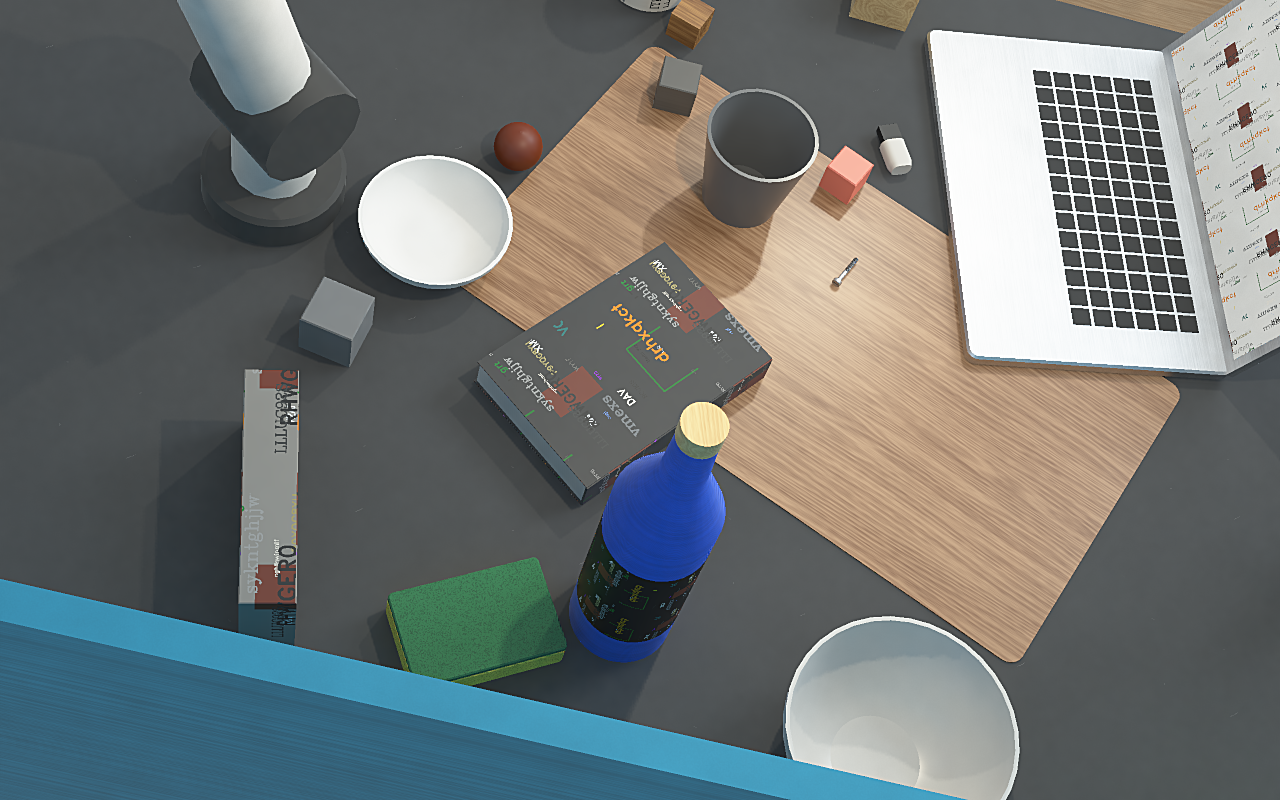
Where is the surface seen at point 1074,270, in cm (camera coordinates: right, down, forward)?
(36.5, -10.9, 160.2)

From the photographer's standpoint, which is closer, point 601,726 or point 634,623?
point 601,726

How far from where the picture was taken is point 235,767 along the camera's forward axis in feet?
3.356

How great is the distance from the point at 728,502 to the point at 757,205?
250mm

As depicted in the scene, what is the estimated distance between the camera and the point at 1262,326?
1.561m

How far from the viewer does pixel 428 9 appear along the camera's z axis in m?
1.630

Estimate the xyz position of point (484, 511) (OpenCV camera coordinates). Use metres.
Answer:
(-0.115, 0.083, 1.416)

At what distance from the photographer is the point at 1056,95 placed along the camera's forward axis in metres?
1.692

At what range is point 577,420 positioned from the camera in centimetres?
143.0

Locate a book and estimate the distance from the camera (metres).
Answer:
[620, 370], 1.457 metres

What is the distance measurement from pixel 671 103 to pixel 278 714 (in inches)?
31.94

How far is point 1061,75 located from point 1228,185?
18.1 centimetres

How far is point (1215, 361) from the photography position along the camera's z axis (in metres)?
1.584

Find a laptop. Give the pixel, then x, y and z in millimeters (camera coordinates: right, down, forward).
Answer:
[1115,197], at (411, -175, 1648)

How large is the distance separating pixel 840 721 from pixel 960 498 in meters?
0.218

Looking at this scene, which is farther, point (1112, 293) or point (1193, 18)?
point (1193, 18)

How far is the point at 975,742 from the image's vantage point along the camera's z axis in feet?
4.476

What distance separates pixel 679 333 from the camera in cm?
148.2

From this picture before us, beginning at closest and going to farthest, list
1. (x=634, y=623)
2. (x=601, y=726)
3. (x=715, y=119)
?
(x=601, y=726) < (x=634, y=623) < (x=715, y=119)
